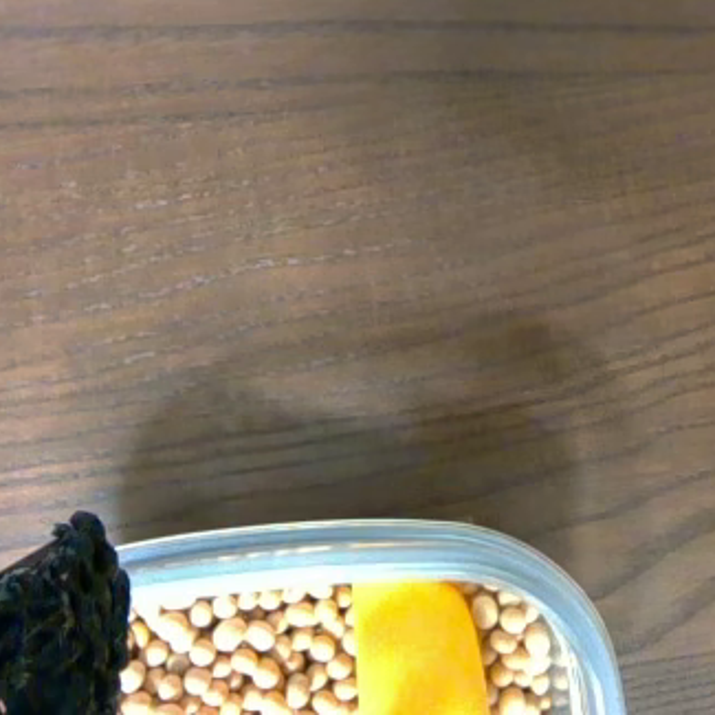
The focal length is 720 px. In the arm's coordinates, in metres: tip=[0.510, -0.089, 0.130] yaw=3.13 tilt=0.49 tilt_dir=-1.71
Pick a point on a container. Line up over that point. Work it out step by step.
Container: pixel (344, 551)
Going straight down, the gripper lands at: (430, 446)
Gap right in the image ≈ -0.021 m
Gap up in the image ≈ -0.015 m
Image right, in the arm's axes = (cos(yaw), sin(yaw)) = (cos(3.13), sin(3.13)) = (-1.000, 0.012)
Image up, in the arm's axes = (-sin(yaw), cos(yaw)) = (-0.012, -1.000)
Move = gap right × image right + gap up × image up = -0.021 × (-1.000, 0.012) + (-0.015) × (-0.012, -1.000) = (0.021, 0.015) m
Target = tip + move = (0.510, -0.089) + (0.021, 0.015) = (0.531, -0.074) m
Length of the move = √(0.021² + 0.015²) = 0.026 m
Already lined up (within 0.02 m)? 0.026 ≥ 0.02, so no
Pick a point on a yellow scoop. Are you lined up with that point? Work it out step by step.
Yellow scoop: pixel (416, 639)
Going straight down, the gripper lands at: (430, 446)
Gap right in the image ≈ -0.005 m
Gap up in the image ≈ -0.038 m
Image right, in the arm's axes = (cos(yaw), sin(yaw)) = (cos(3.13), sin(3.13)) = (-1.000, 0.012)
Image up, in the arm's axes = (-sin(yaw), cos(yaw)) = (-0.012, -1.000)
Move = gap right × image right + gap up × image up = -0.005 × (-1.000, 0.012) + (-0.038) × (-0.012, -1.000) = (0.005, 0.038) m
Target = tip + move = (0.510, -0.089) + (0.005, 0.038) = (0.515, -0.051) m
Length of the move = √(0.005² + 0.038²) = 0.038 m
Lined up (within 0.02 m)? 0.038 ≥ 0.02, so no
